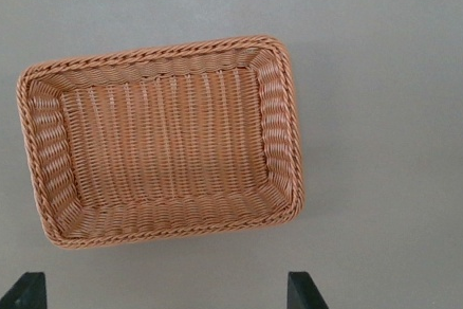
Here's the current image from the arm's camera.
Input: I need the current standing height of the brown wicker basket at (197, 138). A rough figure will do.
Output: 8 centimeters.
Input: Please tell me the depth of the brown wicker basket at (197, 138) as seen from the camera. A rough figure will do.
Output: 57 centimeters.
